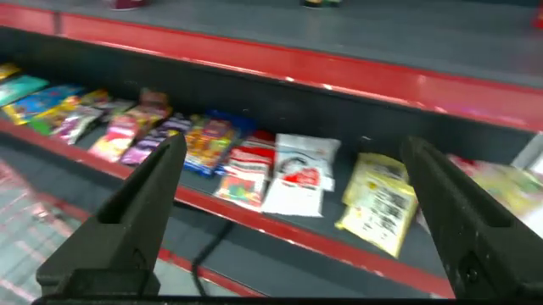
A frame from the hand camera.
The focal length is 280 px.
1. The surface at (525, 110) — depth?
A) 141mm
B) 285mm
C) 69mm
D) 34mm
B
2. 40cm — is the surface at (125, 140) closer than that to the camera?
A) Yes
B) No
B
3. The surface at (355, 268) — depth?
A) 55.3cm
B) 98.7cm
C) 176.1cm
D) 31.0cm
B
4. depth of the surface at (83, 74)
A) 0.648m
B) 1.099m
B
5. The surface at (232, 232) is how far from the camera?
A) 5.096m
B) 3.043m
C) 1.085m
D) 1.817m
C
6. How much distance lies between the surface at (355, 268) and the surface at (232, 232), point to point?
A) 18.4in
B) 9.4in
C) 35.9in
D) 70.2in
A
